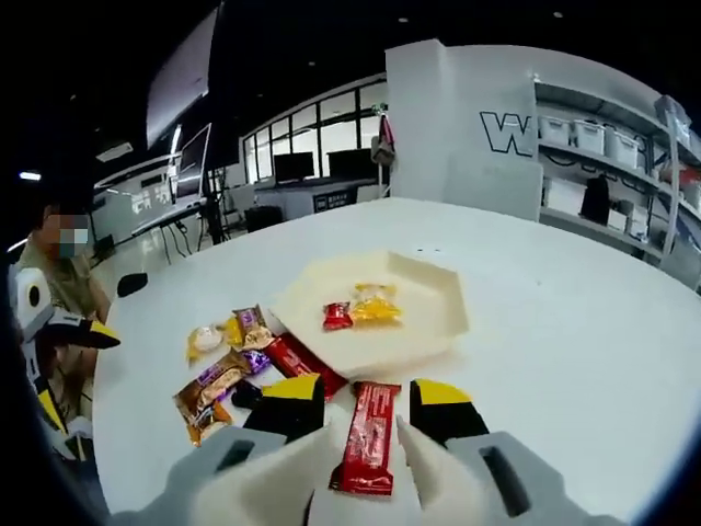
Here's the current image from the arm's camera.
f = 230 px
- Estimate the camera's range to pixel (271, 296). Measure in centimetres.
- It's about 31.0 centimetres away.
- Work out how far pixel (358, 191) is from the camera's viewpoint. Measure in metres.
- That's 2.328 metres.
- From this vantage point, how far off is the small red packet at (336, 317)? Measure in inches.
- Close to 9.3 inches.
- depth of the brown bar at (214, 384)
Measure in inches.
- Depth: 6.0 inches.
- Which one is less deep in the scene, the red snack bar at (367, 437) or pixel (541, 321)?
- The red snack bar at (367, 437).
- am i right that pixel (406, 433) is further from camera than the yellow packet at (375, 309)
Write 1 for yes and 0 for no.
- 0
